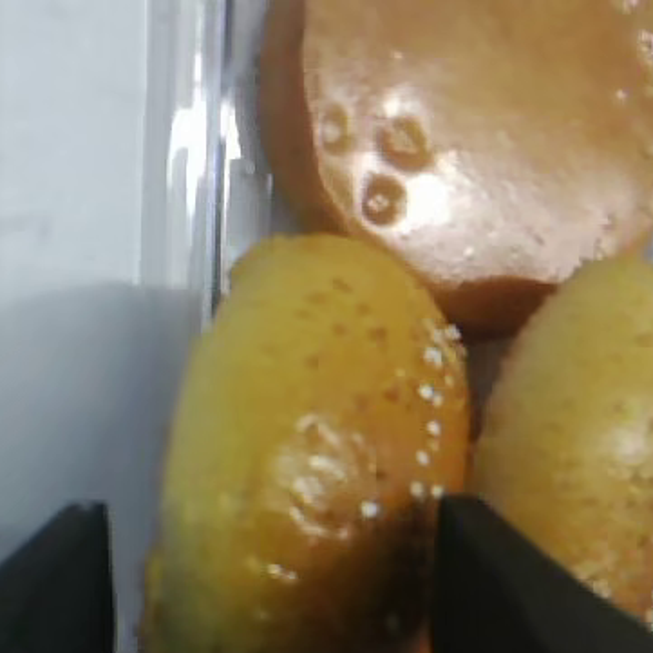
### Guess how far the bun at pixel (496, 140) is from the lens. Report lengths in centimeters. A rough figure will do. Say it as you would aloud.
seventeen centimetres

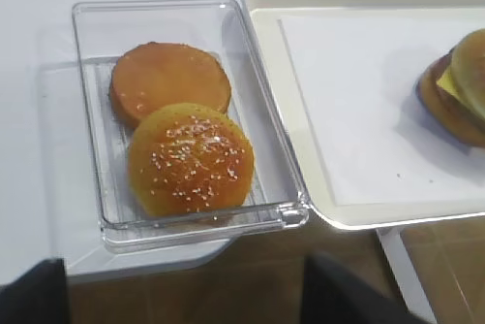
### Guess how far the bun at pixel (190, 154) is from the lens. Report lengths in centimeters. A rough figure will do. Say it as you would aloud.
thirty-two centimetres

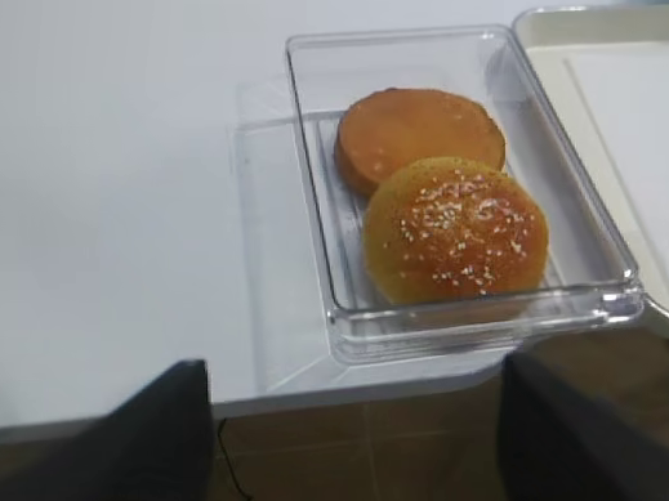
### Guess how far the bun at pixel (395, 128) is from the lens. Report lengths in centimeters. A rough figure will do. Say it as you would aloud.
thirty-six centimetres

